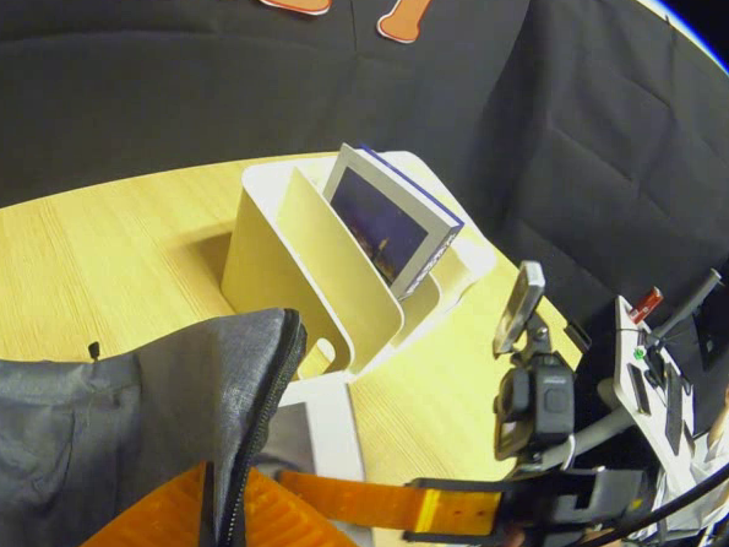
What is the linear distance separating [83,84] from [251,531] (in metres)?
0.60

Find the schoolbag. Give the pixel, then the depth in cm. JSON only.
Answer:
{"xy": [72, 440], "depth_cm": 24.1}

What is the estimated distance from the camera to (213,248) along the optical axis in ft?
1.82

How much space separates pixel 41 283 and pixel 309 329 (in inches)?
14.01

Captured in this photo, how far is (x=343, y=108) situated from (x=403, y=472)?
0.76 meters

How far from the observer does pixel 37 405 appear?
0.25 meters

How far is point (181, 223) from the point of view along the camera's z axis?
566 millimetres

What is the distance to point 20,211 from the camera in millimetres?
437

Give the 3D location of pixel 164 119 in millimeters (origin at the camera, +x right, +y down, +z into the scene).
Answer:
(-302, -304, 547)

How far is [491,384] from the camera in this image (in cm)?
60.5

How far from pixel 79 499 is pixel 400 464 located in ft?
1.19

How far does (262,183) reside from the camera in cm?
43.5

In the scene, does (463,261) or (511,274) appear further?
(511,274)

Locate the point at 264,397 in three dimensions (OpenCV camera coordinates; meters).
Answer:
(-0.034, 0.050, 0.128)

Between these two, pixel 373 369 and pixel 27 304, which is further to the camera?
pixel 373 369

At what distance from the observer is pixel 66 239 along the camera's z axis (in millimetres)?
443

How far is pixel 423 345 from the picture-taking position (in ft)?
1.96

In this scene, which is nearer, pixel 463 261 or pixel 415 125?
pixel 463 261
